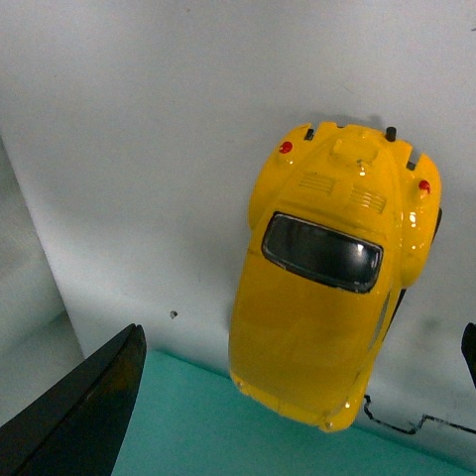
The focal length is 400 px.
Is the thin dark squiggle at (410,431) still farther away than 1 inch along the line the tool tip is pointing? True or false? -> false
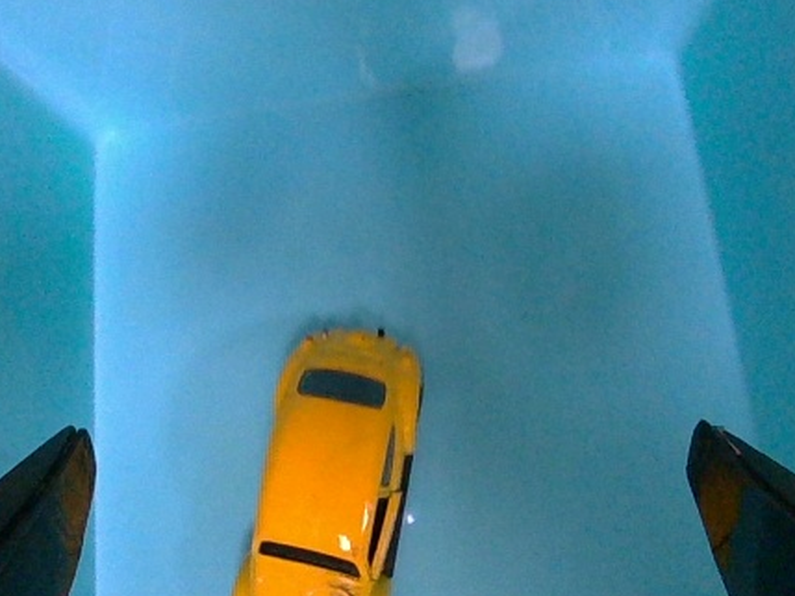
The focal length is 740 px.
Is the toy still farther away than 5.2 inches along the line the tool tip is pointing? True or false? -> false
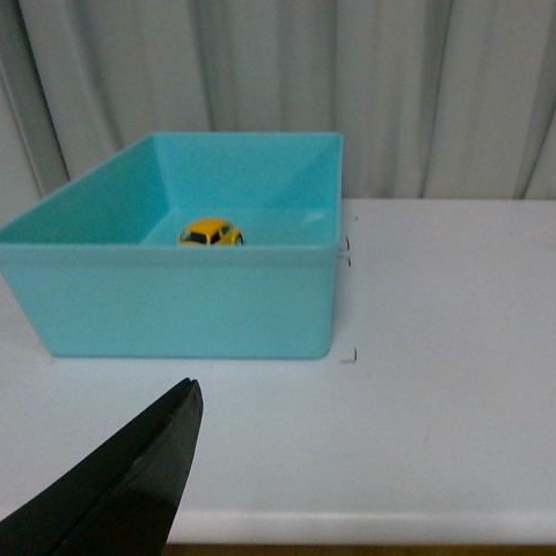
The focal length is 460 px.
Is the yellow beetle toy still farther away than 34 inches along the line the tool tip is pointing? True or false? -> false
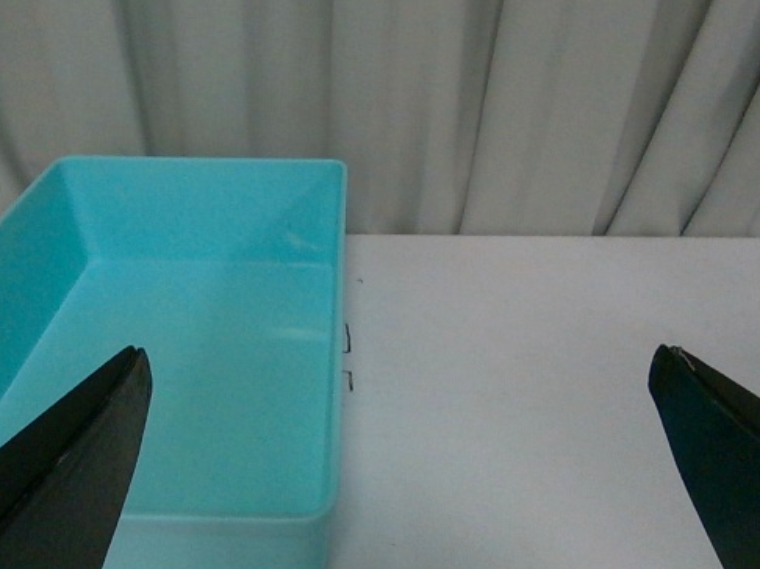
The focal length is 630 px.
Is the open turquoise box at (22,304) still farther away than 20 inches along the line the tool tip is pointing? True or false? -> false
